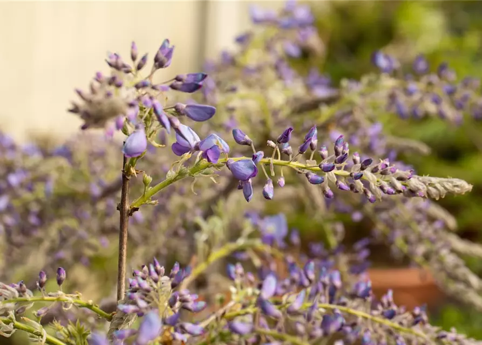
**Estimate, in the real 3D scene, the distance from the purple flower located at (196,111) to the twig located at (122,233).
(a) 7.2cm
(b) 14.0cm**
a

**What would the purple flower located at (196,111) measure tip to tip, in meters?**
0.020m

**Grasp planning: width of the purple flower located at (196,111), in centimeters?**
0.8cm

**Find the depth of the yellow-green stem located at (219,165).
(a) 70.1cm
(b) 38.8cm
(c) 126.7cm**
b

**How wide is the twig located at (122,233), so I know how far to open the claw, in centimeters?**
0.4cm

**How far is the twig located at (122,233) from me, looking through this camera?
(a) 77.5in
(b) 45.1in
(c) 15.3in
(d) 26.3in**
c

